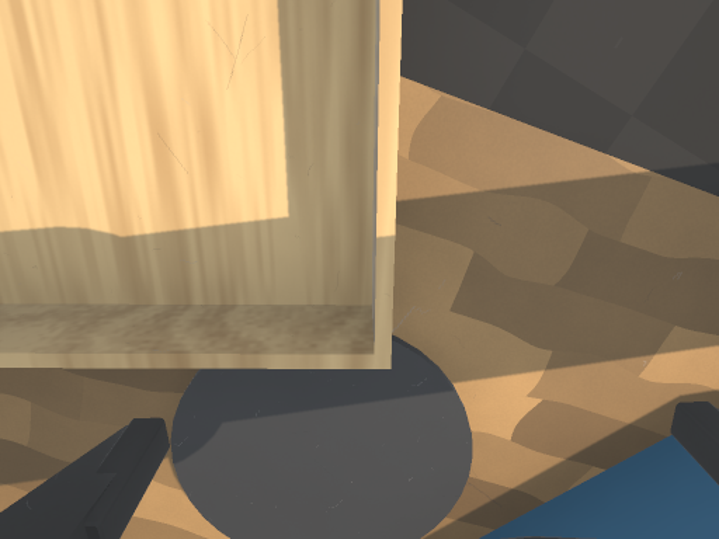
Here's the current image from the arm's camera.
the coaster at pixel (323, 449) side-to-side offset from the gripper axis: Left 25 mm
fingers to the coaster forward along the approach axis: 46 mm
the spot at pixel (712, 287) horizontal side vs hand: Right
